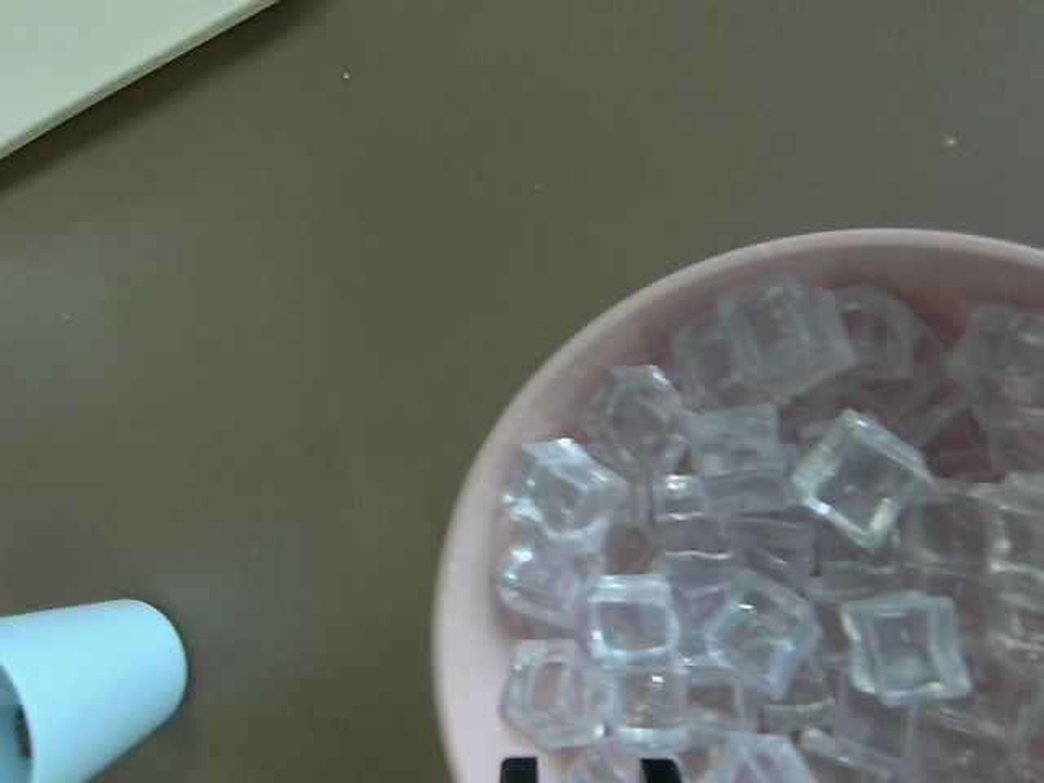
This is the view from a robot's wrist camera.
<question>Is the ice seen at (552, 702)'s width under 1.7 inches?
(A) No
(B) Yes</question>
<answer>B</answer>
